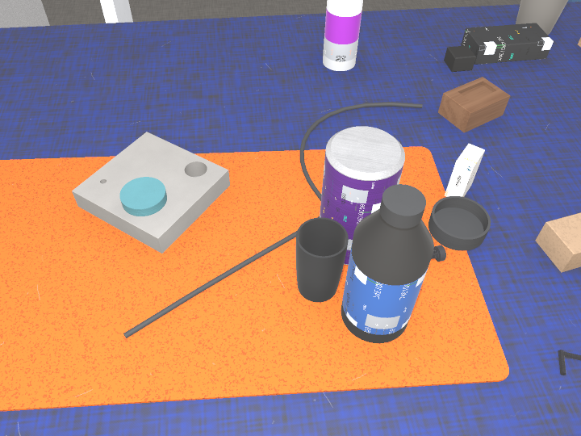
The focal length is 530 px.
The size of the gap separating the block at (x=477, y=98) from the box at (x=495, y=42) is 3.0 inches.
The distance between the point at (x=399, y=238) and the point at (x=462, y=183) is 8.3 inches.
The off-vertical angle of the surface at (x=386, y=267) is 29 deg.
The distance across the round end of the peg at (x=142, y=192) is 1.7 inches.
